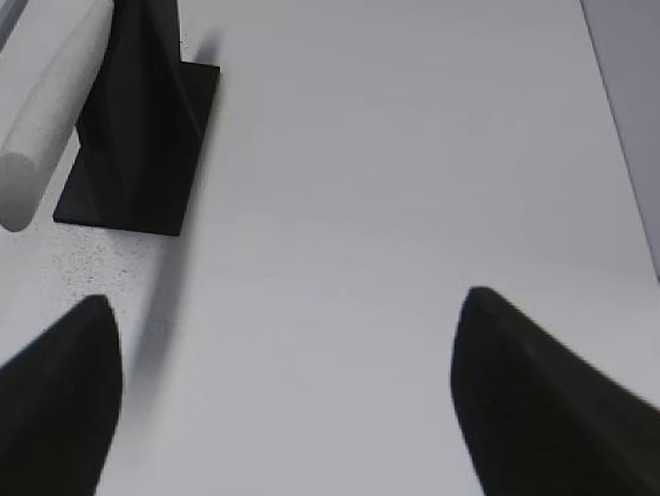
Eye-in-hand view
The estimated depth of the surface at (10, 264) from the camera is 38.1 cm.
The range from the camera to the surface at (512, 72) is 52.7 cm.
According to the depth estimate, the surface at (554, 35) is 55.9 cm from the camera.
